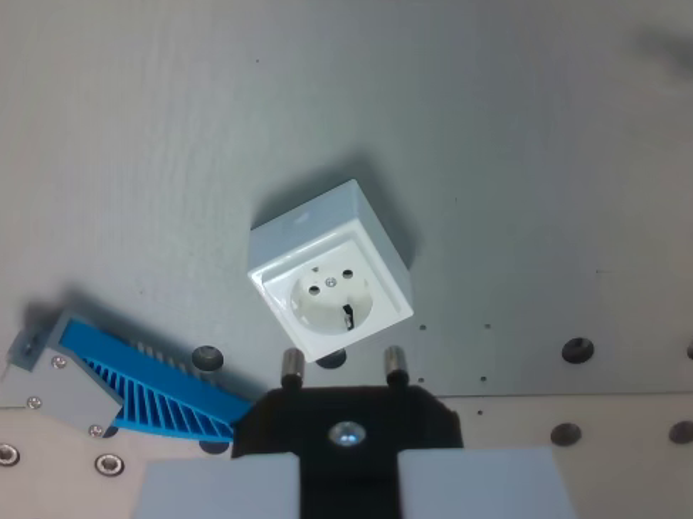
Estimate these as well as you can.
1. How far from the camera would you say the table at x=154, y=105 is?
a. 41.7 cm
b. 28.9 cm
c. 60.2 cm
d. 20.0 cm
a.
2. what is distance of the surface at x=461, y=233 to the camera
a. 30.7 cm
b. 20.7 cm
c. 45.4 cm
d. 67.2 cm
c.
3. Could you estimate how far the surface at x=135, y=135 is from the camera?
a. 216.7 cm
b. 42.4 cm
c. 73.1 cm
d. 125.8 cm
b.
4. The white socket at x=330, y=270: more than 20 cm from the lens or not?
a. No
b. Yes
b.
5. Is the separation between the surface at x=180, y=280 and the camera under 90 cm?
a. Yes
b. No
a.
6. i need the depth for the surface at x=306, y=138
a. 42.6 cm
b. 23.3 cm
a.
